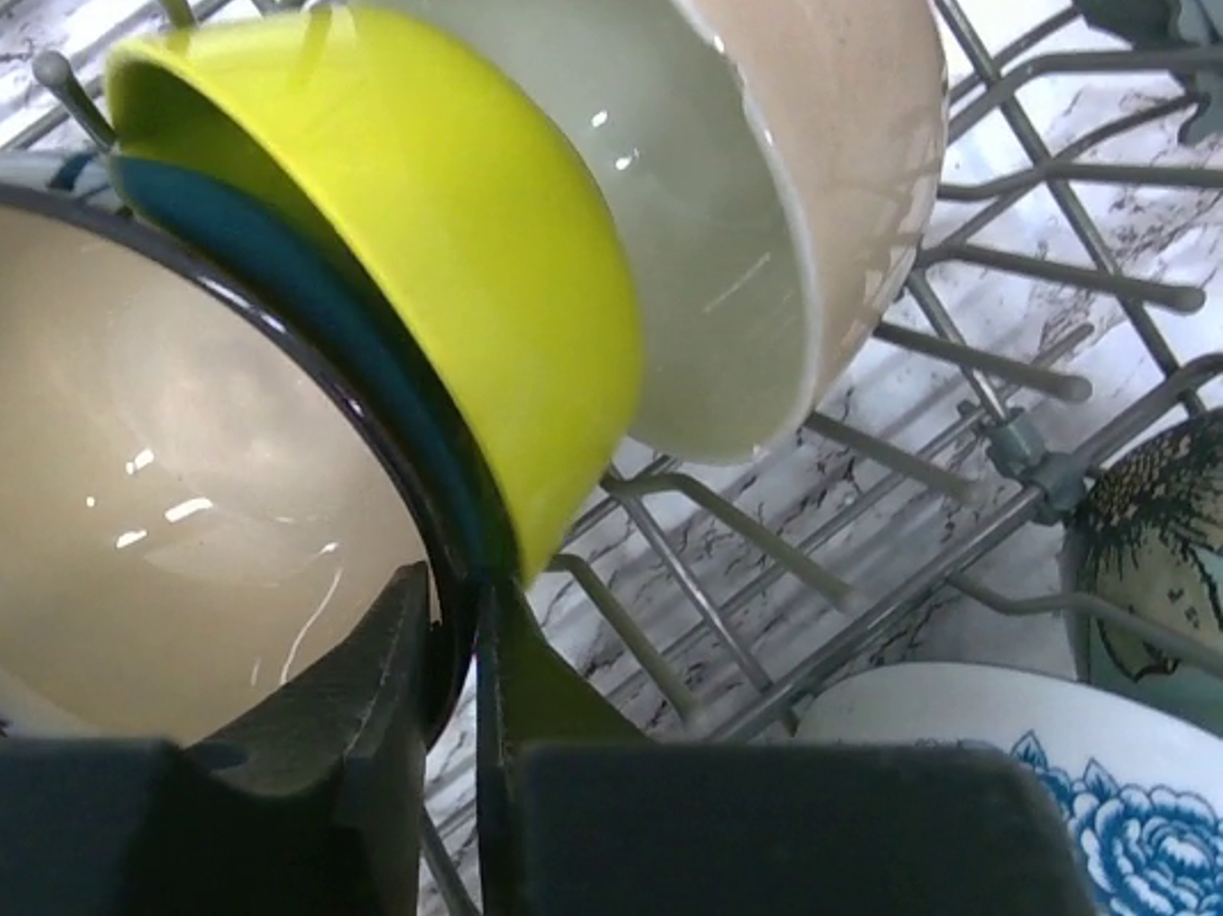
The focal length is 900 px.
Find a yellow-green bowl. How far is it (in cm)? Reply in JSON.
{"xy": [360, 120], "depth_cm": 11.4}
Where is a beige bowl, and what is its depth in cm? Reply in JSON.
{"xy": [736, 67], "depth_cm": 10.6}
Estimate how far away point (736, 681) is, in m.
0.26
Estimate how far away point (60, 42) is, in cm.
23.1
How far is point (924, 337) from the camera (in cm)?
25.4
